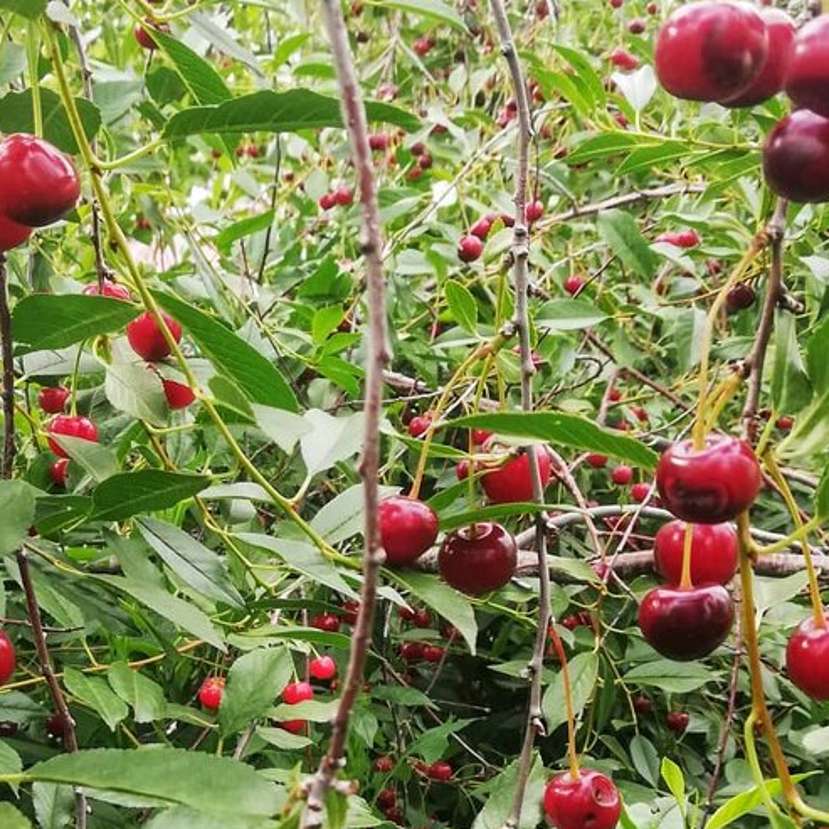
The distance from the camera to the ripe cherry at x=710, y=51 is 0.282 m.
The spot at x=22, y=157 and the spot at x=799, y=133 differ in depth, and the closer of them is the spot at x=799, y=133.
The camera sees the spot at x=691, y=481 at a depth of 0.286 m.
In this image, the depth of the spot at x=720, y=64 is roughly 0.282 m.
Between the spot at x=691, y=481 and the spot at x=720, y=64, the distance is 0.074 m.
